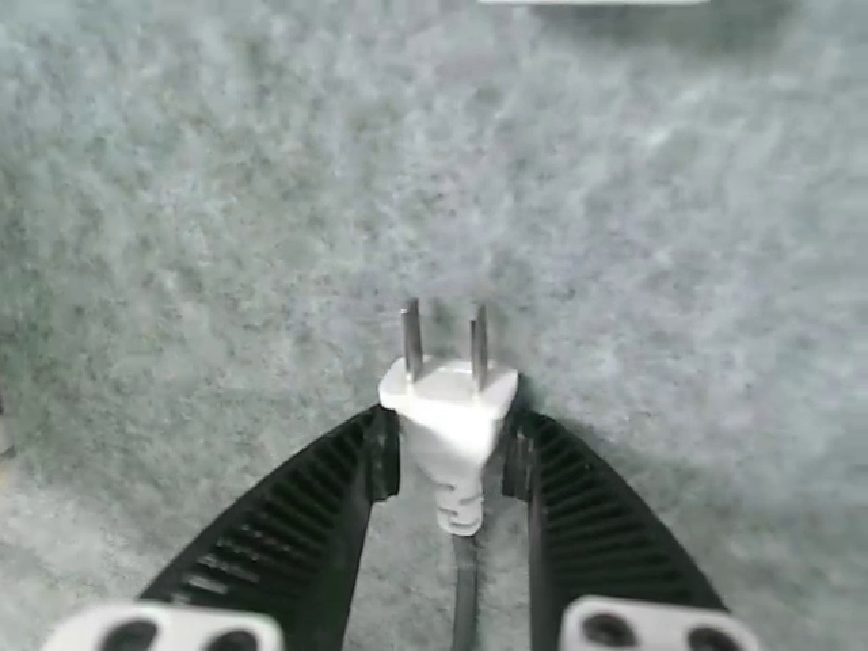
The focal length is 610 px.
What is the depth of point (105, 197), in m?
0.13
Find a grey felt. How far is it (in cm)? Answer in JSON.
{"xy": [236, 176], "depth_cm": 11.6}
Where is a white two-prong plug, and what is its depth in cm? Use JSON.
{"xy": [450, 403], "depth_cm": 10.8}
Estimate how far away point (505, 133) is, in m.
0.10
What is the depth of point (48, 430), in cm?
17.3
